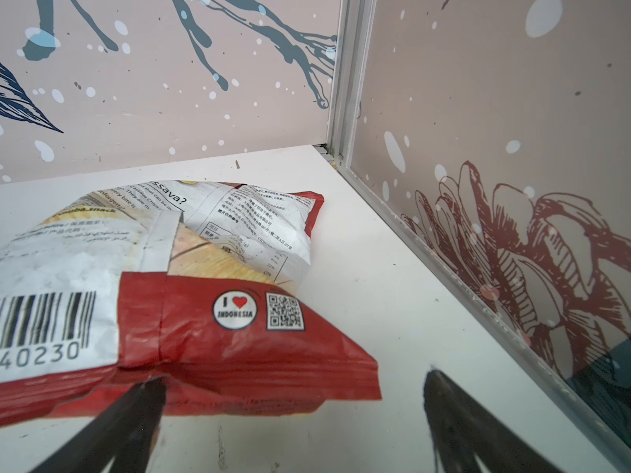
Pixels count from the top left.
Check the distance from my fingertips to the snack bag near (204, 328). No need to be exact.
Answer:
Around 4 centimeters.
